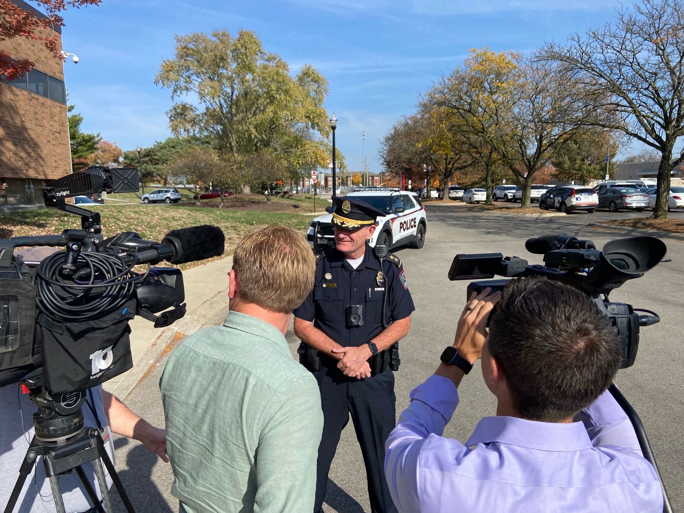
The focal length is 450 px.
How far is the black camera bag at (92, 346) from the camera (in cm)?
131.8
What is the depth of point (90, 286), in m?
1.311
